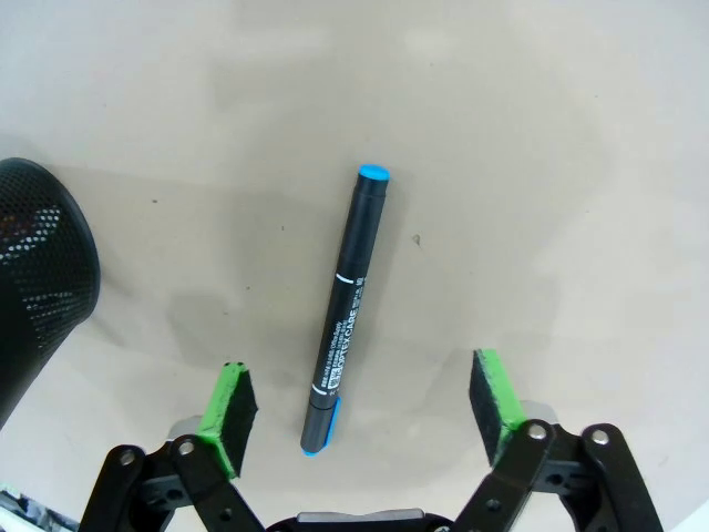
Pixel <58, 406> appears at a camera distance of 7.3 in.
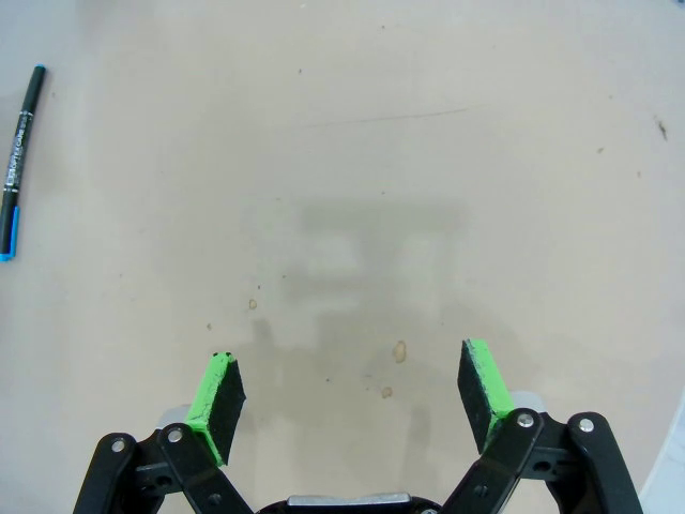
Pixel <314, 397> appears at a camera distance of 7.6 in.
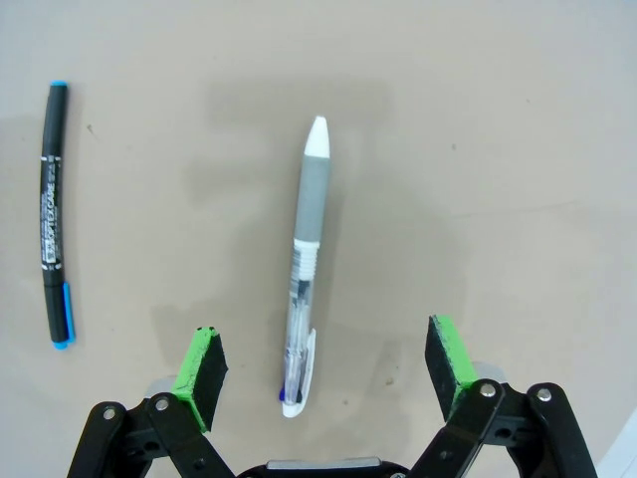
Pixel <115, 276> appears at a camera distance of 6.1 in.
